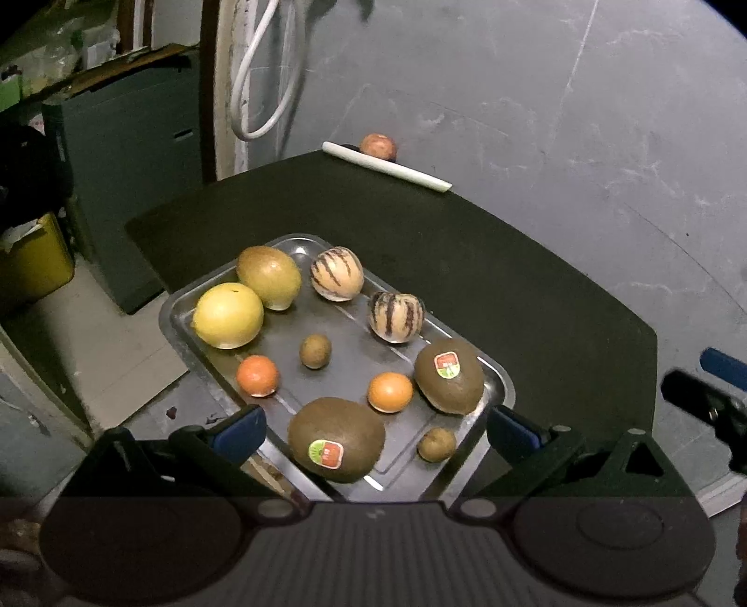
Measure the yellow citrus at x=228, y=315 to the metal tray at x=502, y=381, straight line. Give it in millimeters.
246 millimeters

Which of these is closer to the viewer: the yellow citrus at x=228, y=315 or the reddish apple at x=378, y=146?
the yellow citrus

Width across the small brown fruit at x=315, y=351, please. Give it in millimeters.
26 millimeters

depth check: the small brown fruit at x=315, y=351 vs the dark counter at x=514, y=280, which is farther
the dark counter

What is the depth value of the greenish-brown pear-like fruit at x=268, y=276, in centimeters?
29.3 centimeters

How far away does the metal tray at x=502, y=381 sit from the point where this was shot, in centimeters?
30.4 centimeters

